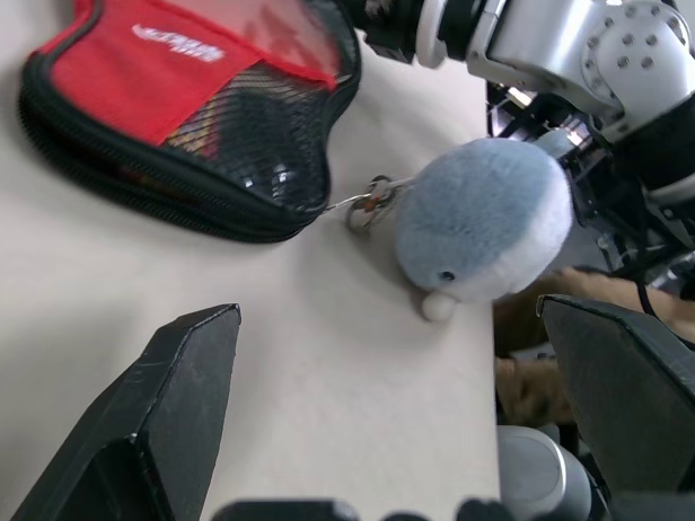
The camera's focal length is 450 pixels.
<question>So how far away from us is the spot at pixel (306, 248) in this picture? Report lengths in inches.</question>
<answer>about 8.0 in</answer>
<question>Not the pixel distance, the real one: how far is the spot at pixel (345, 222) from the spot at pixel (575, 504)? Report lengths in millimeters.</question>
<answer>about 280 mm</answer>
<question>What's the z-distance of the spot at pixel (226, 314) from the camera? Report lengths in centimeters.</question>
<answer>about 9.5 cm</answer>
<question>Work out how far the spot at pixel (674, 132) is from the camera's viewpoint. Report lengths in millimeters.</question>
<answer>about 237 mm</answer>
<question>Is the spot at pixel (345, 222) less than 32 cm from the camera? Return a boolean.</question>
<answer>true</answer>
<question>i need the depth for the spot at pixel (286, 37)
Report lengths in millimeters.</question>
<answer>about 249 mm</answer>
